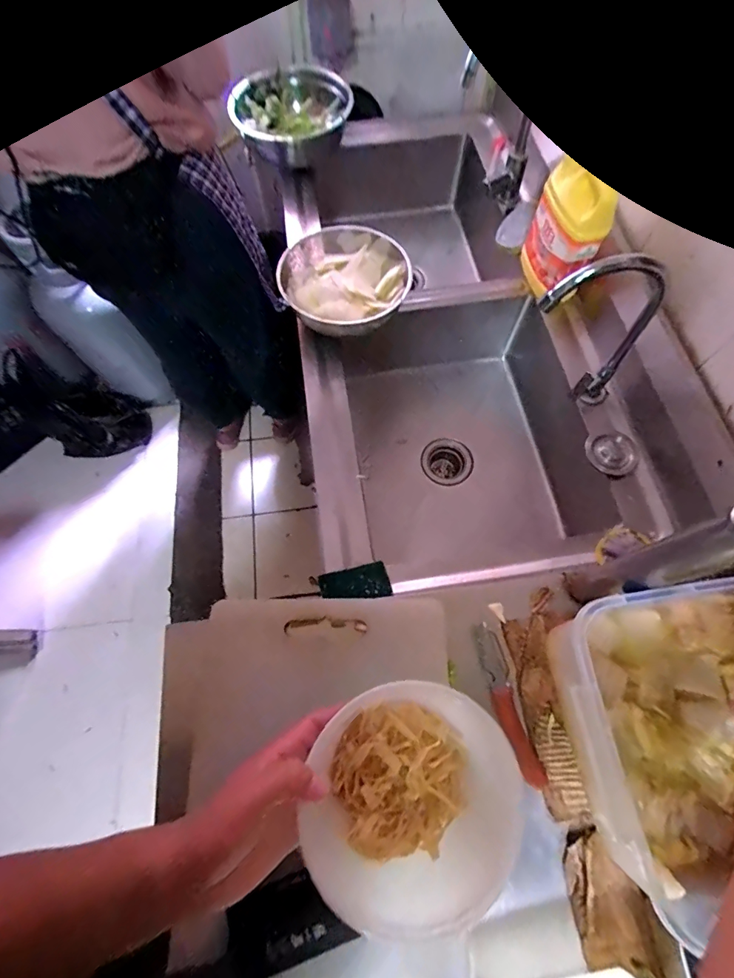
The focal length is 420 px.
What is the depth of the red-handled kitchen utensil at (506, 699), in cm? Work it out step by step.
Edge pixels: (479, 624), (535, 789)
Physical size ≈ 19.7 cm
Size in pixels = sqrt((535 - 479)^2 + (789 - 624)^2) = 174 px
Distance from the camera = focal length * physical size / size in pixels = 420 * 19.7 / 174 = 47.6 cm
